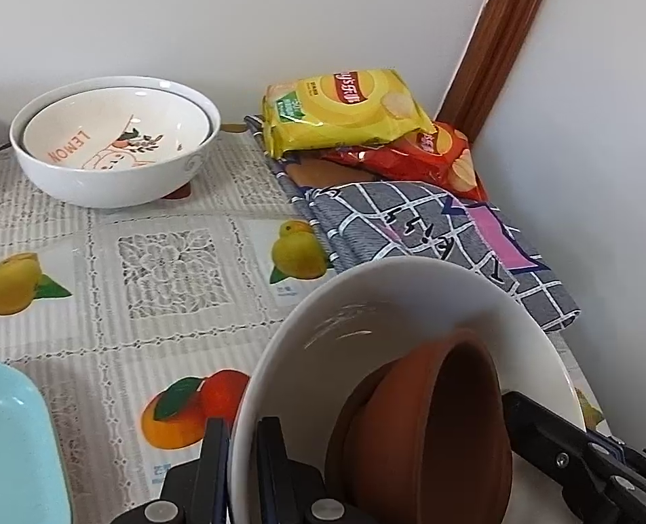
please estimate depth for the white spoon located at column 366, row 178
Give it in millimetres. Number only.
Not found
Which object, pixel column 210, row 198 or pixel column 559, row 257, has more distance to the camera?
pixel column 559, row 257
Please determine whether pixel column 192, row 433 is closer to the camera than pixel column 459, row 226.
Yes
